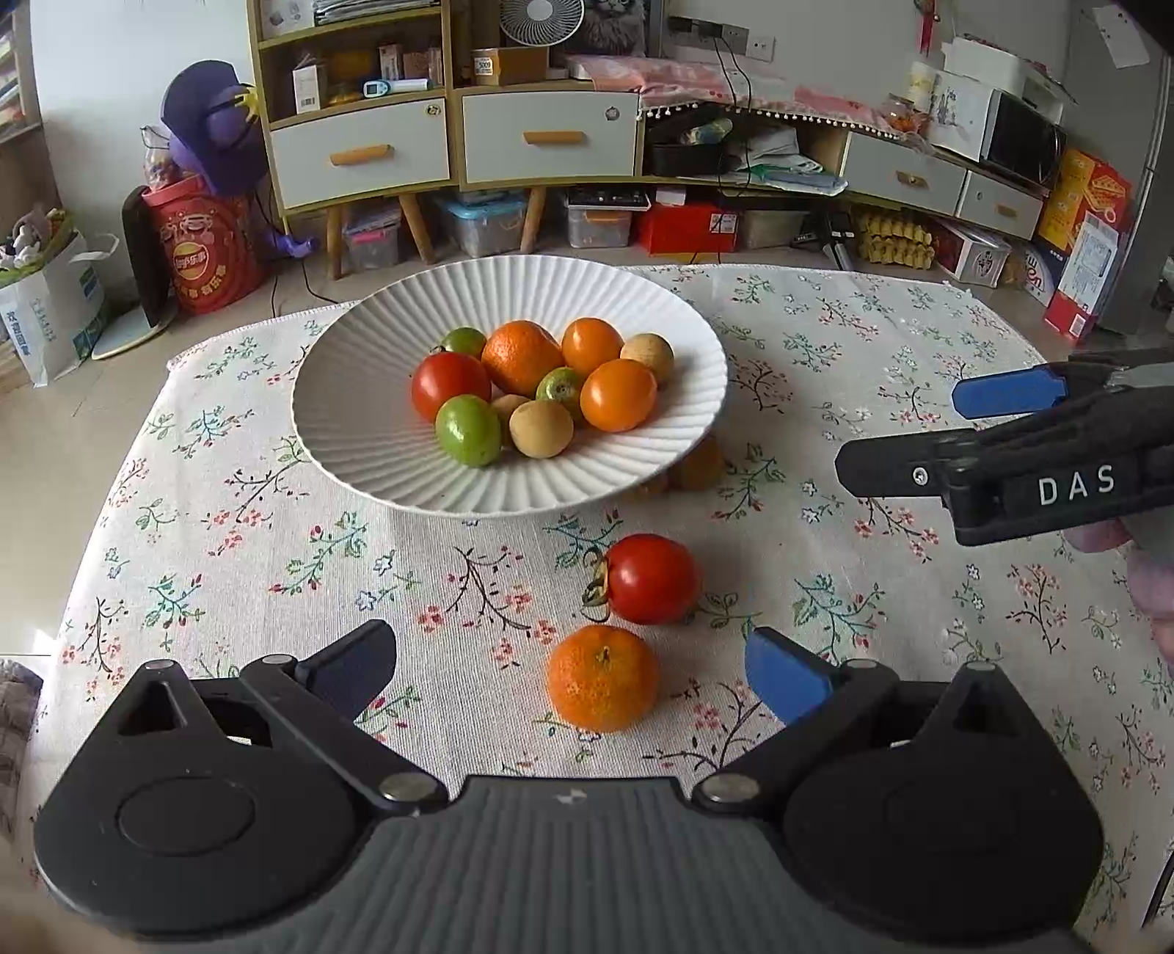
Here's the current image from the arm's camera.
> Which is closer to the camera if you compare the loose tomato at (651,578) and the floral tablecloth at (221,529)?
loose tomato
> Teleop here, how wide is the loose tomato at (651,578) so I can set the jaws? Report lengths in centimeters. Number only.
3.4
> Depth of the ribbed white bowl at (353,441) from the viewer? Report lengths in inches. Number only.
8.8
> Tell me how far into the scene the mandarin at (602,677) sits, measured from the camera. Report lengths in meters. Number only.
0.161
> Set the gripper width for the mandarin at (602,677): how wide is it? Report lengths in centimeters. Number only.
3.6
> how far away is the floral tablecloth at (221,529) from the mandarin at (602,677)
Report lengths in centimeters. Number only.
19.8
